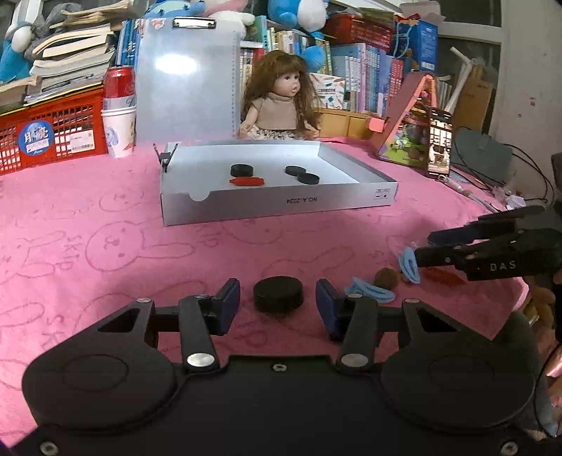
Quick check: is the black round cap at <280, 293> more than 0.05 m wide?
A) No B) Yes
A)
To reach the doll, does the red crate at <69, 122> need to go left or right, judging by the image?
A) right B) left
A)
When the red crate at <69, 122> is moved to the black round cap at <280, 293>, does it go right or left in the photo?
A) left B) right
B)
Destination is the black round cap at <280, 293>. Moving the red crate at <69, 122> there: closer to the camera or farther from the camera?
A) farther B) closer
B)
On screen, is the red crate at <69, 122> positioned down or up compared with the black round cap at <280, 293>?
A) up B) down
A)
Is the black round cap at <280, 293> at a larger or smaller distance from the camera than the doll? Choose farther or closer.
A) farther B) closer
B)
